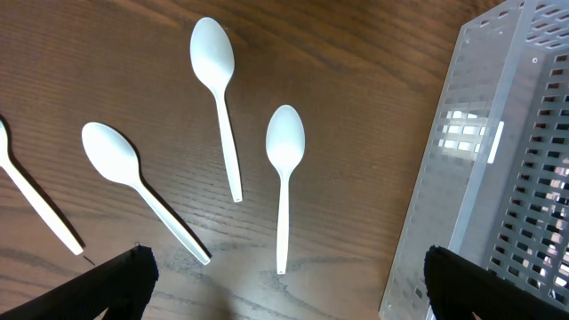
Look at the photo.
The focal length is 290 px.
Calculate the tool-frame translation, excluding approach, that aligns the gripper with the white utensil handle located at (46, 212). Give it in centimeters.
Shift 21.9 centimeters left and 8.5 centimeters down.

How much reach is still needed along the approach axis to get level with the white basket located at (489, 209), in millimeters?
It's 188 millimeters.

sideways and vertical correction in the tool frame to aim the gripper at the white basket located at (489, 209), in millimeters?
It's 223 millimeters right and 114 millimeters down in the gripper's frame.

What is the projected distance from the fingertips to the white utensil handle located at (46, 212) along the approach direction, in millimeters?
Around 142 millimeters to go.

